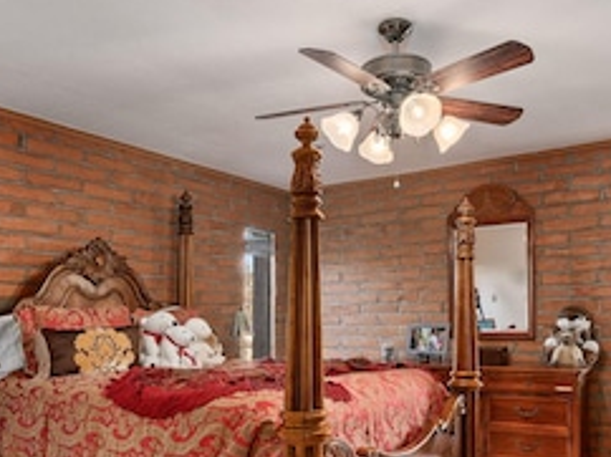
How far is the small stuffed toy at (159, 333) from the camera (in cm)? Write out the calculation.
Opposite edges: (161, 309), (161, 368)
Actual size ~ 38.4 cm
Size in pixels = 368 - 309 = 59 px
Focal length ~ 630 px
Distance from the camera = focal length * actual size / size in pixels = 630 * 38.4 / 59 = 410.0 cm
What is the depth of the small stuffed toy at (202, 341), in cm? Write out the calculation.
Opposite edges: (188, 317), (218, 365)
Actual size ~ 39.4 cm
Size in pixels = sqrt((218 - 188)**2 + (365 - 317)**2) = 57 px
Distance from the camera = focal length * actual size / size in pixels = 630 * 39.4 / 57 = 435.5 cm
